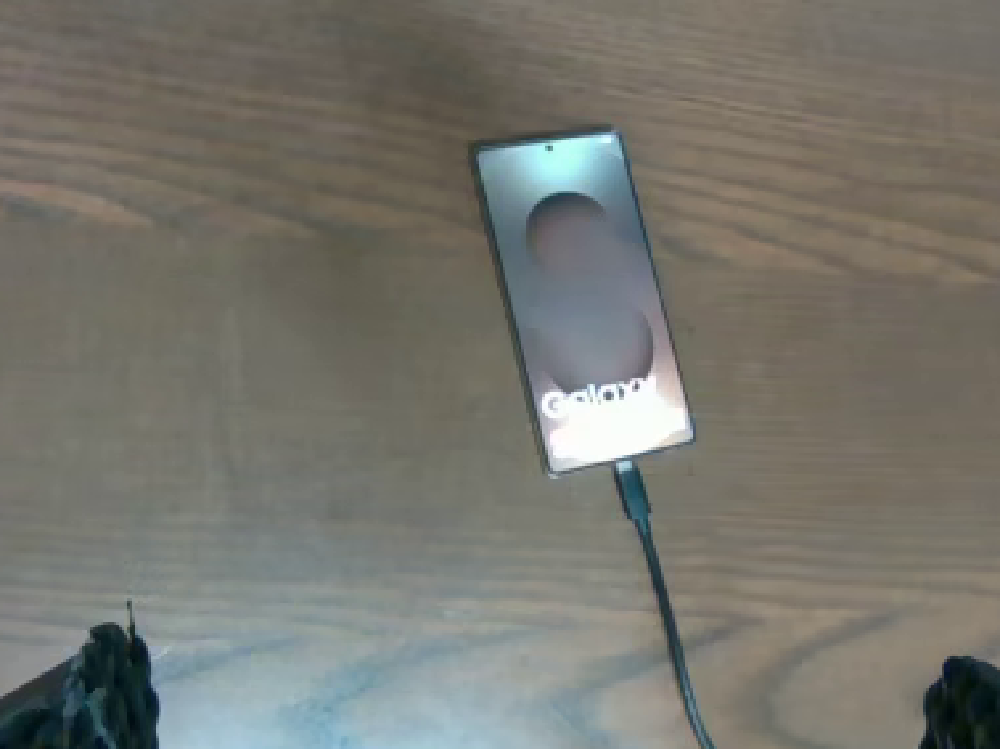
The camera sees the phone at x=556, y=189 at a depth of 17in.
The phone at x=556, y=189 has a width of 3in.
